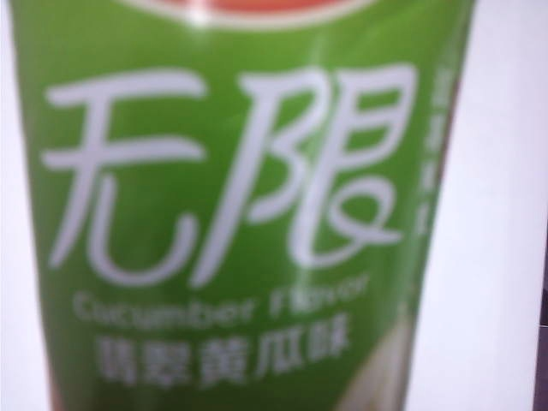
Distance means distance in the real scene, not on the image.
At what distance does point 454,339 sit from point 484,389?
40 mm

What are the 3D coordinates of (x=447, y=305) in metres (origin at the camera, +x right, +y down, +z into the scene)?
(0.115, 0.068, 0.270)

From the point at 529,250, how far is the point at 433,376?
0.355 feet

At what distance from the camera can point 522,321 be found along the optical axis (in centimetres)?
26.4

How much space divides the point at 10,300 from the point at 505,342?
0.38 m

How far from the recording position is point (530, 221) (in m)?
0.26

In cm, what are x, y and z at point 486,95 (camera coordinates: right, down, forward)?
(14.0, -7.6, 26.6)

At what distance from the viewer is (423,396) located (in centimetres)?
27.5

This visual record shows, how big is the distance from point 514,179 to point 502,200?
0.053 ft

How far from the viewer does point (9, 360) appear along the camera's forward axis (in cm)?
32.0

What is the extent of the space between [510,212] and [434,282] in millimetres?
68

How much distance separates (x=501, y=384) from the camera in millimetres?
268

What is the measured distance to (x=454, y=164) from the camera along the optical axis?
0.27 m

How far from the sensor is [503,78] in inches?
10.58

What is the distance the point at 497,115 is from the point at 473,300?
0.415 ft

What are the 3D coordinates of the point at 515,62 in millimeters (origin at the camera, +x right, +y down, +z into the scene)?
(163, -100, 272)

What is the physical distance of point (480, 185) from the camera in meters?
0.26

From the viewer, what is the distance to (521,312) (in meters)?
0.26
